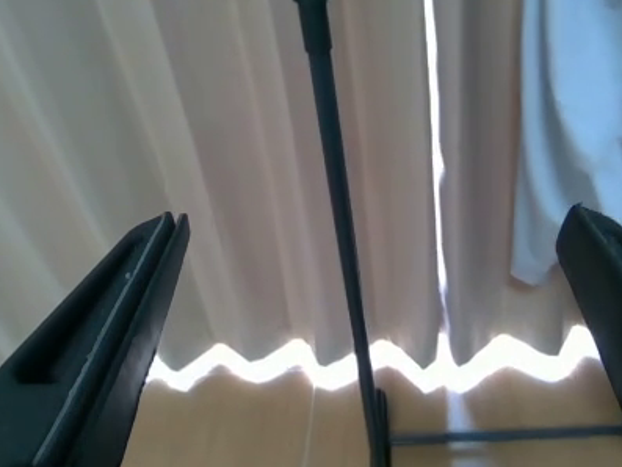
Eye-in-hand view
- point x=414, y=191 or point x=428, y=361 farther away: point x=428, y=361
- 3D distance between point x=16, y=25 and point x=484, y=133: 70.5cm
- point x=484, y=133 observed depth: 78.7cm
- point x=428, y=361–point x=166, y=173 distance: 62.6cm
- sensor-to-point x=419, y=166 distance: 80.8cm
